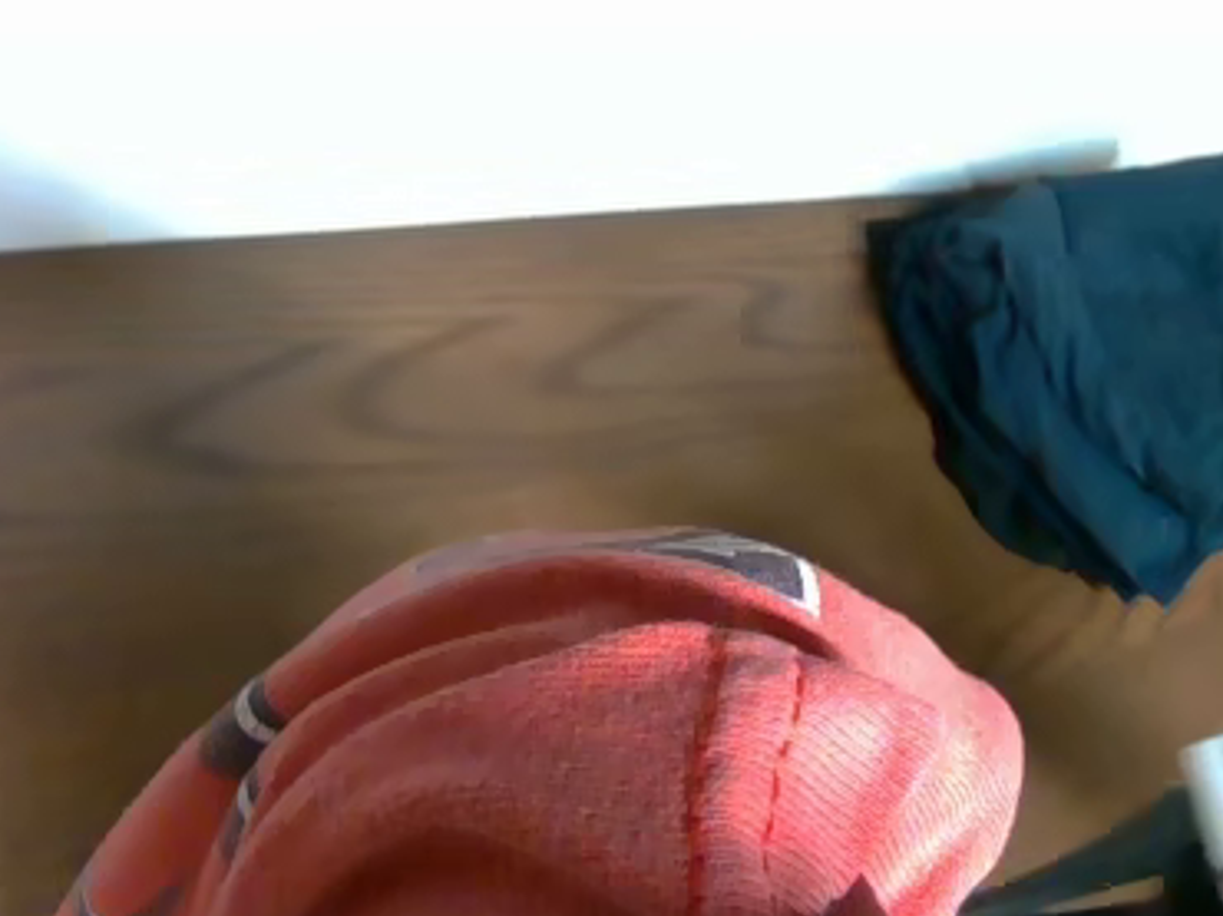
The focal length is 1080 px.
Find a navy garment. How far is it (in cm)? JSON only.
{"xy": [1125, 401], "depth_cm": 61.3}
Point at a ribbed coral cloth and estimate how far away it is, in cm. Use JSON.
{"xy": [530, 808], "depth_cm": 7.3}
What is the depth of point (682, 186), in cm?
65.0
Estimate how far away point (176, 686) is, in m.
0.44
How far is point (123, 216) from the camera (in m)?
0.49
